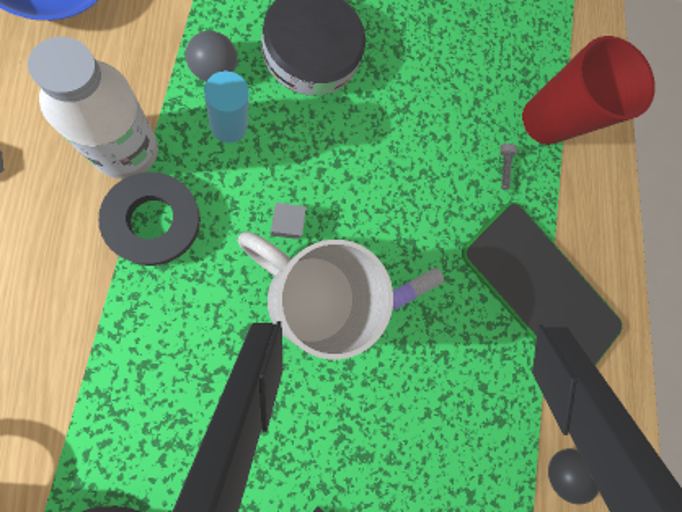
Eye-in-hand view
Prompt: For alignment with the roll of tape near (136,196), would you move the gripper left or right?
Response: left

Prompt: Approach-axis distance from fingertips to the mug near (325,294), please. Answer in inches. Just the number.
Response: 8.4

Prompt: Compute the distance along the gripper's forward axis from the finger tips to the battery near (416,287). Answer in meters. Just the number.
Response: 0.224

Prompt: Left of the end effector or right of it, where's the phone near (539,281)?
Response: right

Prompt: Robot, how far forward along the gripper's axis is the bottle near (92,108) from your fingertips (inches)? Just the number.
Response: 5.1

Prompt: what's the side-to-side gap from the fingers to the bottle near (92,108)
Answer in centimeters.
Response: 16.4 left

